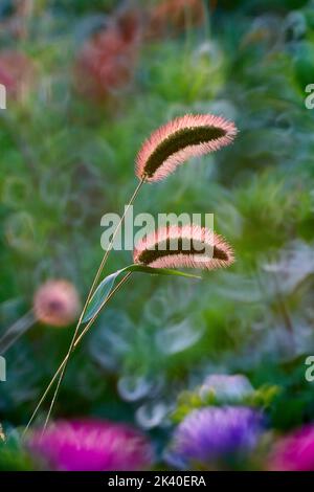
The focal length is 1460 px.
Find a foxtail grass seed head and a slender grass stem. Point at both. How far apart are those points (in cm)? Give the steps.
Foxtail grass seed head: pixel (183, 248), depth ~ 80.3 cm
Slender grass stem: pixel (88, 299), depth ~ 82.8 cm
Offset across the image ~ 6.1 cm
Depth offset = 82.8 - 80.3 = 2.5 cm
Distance = sqrt(offset across the image**2 + depth offset**2) = sqrt(6.1**2 + 2.5**2) = 6.6 cm
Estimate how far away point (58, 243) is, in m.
0.987
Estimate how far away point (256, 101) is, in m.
0.985
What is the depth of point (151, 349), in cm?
97.7
